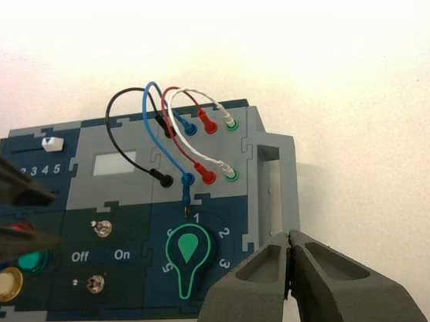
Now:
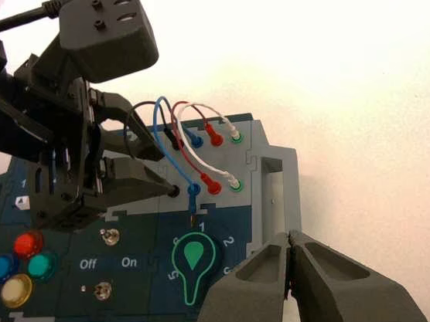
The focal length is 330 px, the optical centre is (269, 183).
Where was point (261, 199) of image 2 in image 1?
[257, 189]
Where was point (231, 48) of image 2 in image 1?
[226, 30]
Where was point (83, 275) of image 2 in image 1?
[75, 268]
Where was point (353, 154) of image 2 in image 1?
[353, 141]
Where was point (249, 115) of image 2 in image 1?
[244, 101]
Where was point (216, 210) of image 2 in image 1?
[210, 200]
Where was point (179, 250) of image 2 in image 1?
[173, 242]
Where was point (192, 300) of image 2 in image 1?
[186, 294]
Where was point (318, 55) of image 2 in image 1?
[316, 37]
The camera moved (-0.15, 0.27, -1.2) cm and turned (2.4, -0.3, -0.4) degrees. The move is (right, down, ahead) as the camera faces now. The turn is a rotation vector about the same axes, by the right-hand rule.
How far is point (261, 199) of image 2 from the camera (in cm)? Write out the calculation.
Same point in image 1: (257, 189)
Lens distortion: small
With the camera's turn undone = (257, 189) rotated by (-2.4, 0.3, 0.4) degrees = (259, 203)
Disparity in y = 203 - 199 = 4 px, too small to triangulate
Depth: about 32.9 cm
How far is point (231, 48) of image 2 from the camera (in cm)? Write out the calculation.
Same point in image 1: (226, 30)
Lens distortion: small
With the camera's turn undone = (226, 30) rotated by (-2.4, 0.3, 0.4) degrees = (230, 46)
Disparity in y = 46 - 48 = -2 px, too small to triangulate
Depth: about 53.0 cm
